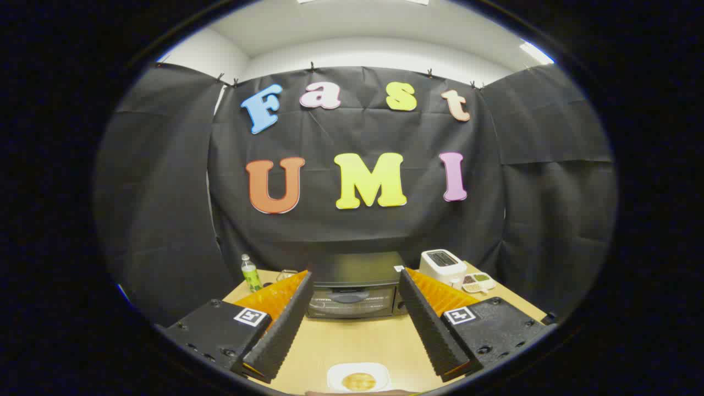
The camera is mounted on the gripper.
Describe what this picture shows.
A fisheye view shows two black and orange gripper jaws over a light wooden table with a dark oven-like appliance, a white appliance, a bottle and a white dish, in front of a black curtain with colorful letters on it.
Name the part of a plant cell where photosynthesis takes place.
The chloroplast
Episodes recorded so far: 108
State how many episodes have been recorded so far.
108 episodes
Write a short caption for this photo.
A gripper reaches over a table in front of a black curtain with colorful letters.
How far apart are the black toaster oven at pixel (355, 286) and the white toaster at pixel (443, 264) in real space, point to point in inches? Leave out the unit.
13.1
